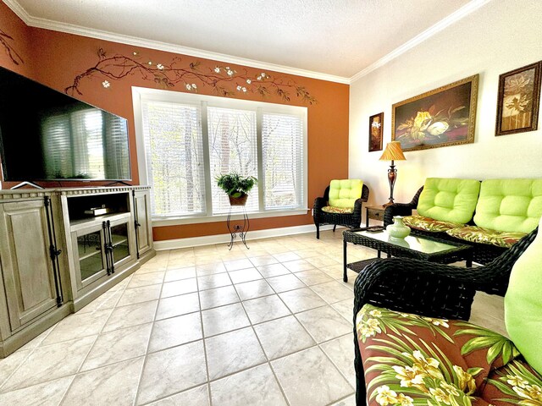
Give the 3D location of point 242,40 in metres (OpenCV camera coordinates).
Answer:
(-0.35, -2.02, 2.71)

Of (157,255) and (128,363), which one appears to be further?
(157,255)

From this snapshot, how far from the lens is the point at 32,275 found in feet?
4.47

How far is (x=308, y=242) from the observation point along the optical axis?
10.7 feet

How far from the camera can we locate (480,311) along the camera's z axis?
1509mm

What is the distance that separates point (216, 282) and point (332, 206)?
7.05 ft

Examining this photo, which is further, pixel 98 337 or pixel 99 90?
pixel 99 90

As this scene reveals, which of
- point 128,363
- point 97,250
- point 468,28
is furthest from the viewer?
point 468,28

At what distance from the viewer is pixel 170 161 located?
9.74ft

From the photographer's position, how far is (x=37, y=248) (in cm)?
140

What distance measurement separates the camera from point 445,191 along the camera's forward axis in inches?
95.1

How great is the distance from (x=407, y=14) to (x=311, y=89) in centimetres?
152

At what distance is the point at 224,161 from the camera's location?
10.6 feet

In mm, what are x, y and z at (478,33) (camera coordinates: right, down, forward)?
(2101, -1723, 2225)

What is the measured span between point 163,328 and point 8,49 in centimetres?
292

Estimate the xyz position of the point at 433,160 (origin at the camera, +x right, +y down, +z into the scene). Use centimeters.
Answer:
(203, -54, 274)

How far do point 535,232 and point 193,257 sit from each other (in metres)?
2.77

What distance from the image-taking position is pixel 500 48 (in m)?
2.08

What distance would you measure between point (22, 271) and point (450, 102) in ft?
13.2

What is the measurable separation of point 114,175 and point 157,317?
5.38 ft

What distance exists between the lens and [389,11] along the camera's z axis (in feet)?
7.46

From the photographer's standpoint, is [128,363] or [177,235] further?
[177,235]

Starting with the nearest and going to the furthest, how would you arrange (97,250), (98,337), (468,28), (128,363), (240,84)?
(128,363) → (98,337) → (97,250) → (468,28) → (240,84)
